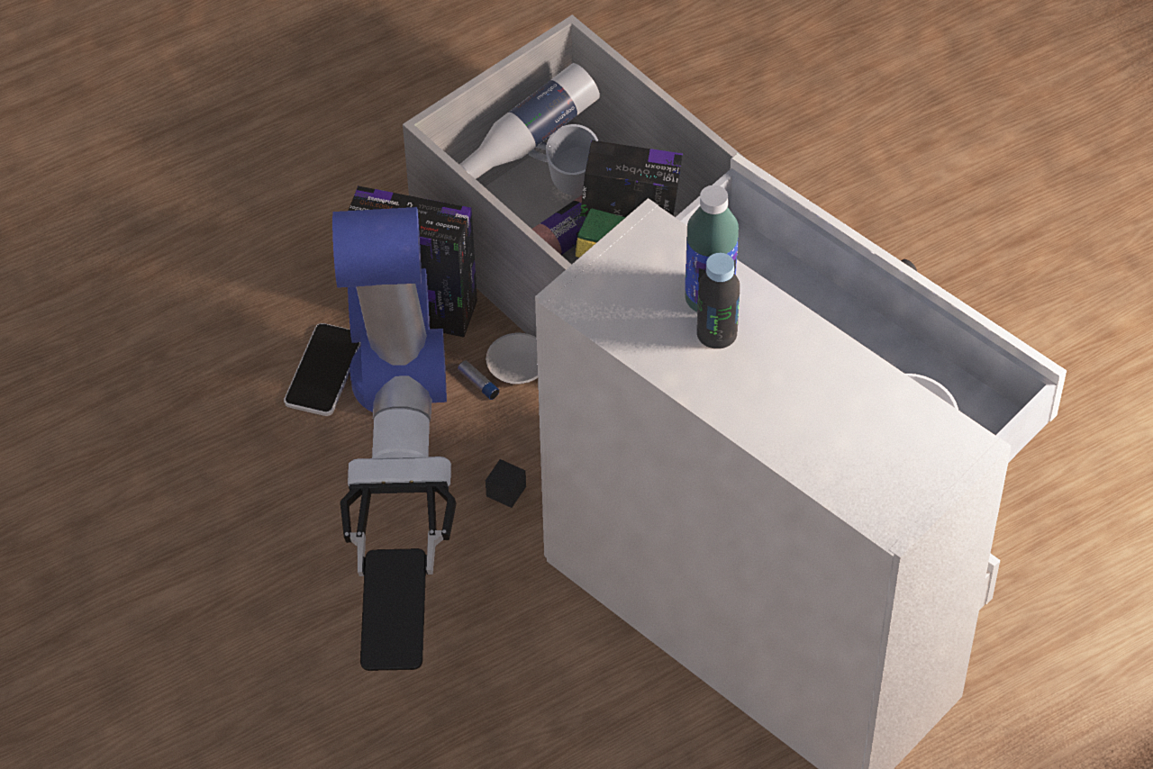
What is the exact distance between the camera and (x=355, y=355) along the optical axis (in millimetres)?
3814

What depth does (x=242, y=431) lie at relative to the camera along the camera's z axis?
3782 millimetres

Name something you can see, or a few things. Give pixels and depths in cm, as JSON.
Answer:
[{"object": "battery", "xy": [478, 380], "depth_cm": 380.7}]

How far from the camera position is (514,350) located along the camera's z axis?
3.851m

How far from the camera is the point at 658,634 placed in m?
3.557

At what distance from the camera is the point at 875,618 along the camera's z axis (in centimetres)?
313.1

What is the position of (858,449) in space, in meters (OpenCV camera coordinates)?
(0.306, 0.071, 3.097)

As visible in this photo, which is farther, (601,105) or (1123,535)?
(601,105)

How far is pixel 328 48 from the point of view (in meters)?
4.188

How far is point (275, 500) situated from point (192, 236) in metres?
0.466

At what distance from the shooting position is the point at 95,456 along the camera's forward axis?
12.338 feet

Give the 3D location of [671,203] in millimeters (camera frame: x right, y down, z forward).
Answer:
(125, -238, 3775)

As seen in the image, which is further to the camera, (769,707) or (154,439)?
(154,439)

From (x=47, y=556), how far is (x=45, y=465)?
14.3cm

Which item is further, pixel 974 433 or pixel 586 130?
pixel 586 130

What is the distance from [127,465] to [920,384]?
110.9cm

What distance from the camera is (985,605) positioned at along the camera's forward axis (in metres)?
3.612

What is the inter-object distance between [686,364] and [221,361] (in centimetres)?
91.0
